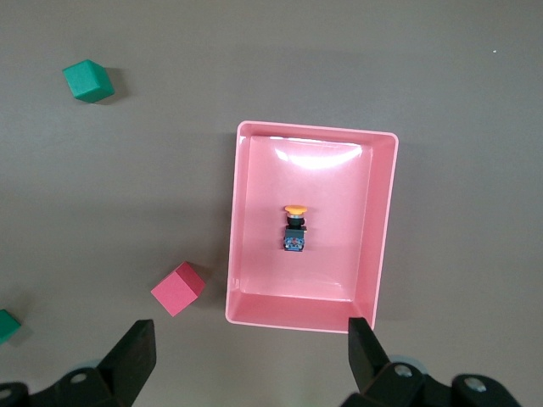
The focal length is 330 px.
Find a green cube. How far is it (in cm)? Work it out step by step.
Location: (87, 78)
Edge pixels: (80, 62), (97, 100)
Size in the image = √((97 − 80)² + (100 − 62)²) = 42 px
Real size ≈ 6.6 cm
Distance from the camera = focal length × real size / size in the image = 330 × 6.6 / 42 = 51.9 cm
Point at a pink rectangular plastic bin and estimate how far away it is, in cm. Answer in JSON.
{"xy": [334, 171], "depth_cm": 58.7}
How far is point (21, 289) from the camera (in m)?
0.637
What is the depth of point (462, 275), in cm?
60.5
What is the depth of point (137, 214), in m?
0.610
